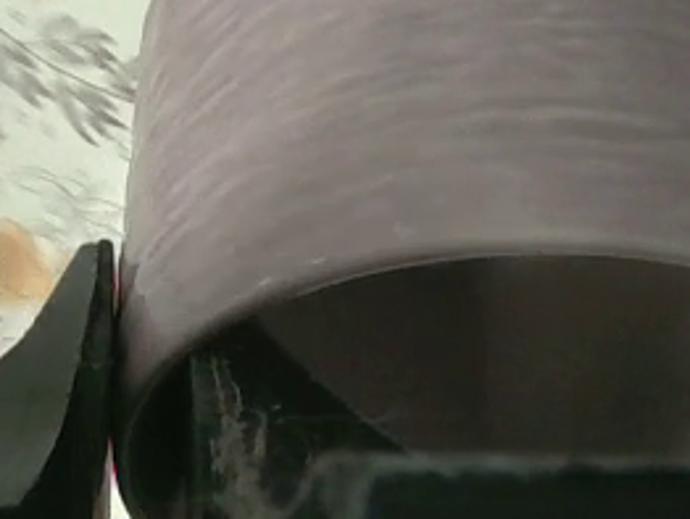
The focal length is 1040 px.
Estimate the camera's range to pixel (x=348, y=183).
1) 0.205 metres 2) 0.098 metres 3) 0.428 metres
2
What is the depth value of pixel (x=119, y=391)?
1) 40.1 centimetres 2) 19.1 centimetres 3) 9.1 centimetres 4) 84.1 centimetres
3
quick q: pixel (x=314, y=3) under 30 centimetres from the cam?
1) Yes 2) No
1
